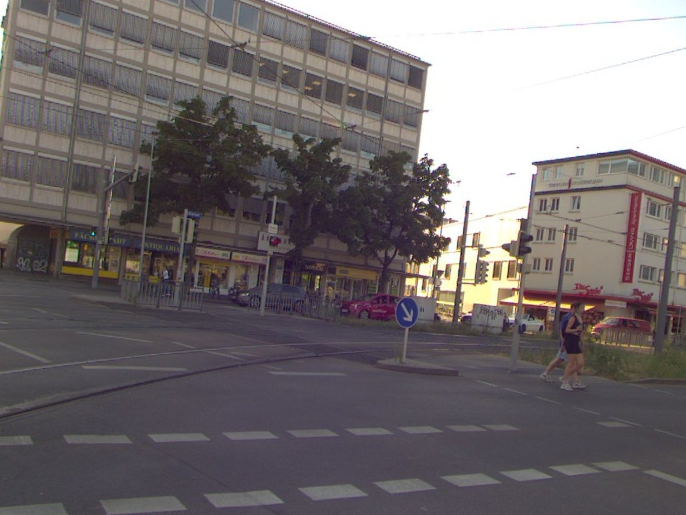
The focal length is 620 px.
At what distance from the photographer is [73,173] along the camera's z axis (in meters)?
37.6

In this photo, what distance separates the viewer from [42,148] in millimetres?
36709

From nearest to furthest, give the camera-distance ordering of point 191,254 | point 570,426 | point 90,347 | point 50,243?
1. point 570,426
2. point 90,347
3. point 191,254
4. point 50,243

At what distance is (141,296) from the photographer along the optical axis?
2088 cm

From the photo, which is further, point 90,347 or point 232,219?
point 232,219

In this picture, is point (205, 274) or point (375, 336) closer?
point (375, 336)

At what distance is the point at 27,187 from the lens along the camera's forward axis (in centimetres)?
3631

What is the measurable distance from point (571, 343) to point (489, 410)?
166 inches

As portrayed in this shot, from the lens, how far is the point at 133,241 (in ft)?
129

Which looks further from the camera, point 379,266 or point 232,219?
point 379,266

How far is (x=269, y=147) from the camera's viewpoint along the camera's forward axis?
123ft

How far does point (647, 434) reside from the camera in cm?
856

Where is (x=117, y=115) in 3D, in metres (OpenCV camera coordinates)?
(-13.64, -8.23, 38.75)

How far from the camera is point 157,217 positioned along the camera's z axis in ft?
120

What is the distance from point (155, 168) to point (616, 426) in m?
33.9

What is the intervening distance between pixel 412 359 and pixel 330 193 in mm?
24659

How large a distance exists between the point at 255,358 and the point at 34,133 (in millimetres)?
30858

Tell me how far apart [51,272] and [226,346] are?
3063 centimetres

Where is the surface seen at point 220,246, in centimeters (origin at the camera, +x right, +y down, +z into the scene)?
(-820, -70, 4240)

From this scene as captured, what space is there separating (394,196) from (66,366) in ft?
119

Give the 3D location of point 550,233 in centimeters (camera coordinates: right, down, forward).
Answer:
(2020, -219, 6035)

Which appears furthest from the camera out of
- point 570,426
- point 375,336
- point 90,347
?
point 375,336

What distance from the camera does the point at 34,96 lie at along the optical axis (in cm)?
3637
